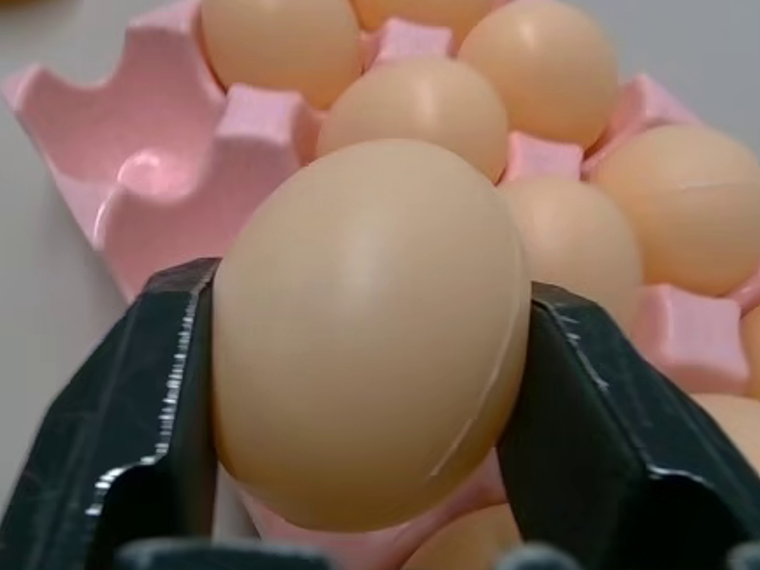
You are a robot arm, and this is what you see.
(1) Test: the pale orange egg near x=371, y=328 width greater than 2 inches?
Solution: no
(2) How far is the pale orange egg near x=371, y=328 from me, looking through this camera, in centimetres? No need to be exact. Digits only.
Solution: 7
